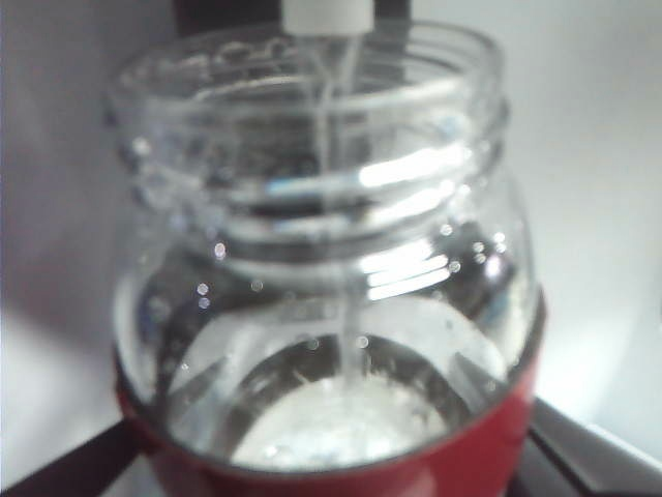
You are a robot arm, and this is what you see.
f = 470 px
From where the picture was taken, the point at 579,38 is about 22.8 cm away.
